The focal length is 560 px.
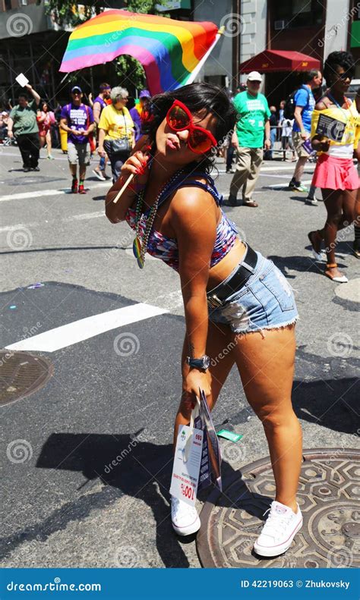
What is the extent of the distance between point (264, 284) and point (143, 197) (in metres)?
0.61

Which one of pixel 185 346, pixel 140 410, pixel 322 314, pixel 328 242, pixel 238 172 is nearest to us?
pixel 185 346

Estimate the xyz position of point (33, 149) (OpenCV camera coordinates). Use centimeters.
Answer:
(-418, -430, 1611)

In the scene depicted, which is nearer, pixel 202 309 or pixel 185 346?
pixel 202 309

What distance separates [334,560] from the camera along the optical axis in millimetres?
2311

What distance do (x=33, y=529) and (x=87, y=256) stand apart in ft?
15.8

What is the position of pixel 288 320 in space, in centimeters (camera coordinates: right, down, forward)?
(44, 8, 231)

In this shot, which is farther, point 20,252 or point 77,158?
point 77,158

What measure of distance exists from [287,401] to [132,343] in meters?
2.35

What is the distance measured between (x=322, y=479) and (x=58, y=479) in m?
1.36

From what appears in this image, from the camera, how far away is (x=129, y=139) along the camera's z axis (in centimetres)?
941

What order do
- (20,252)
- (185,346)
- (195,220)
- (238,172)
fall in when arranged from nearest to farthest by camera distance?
(195,220) → (185,346) → (20,252) → (238,172)

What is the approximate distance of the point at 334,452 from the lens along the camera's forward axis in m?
3.03

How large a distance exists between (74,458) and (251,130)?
25.9ft

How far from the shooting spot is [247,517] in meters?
2.60

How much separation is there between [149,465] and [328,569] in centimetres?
111

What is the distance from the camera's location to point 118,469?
3025 mm

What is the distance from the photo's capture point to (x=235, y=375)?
4.04 metres

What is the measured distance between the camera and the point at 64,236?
8.18 meters

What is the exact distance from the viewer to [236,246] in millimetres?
2289

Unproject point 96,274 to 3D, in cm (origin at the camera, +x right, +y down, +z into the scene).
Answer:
(-95, -29, 639)

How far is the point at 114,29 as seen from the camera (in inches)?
125

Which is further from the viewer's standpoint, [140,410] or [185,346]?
[140,410]
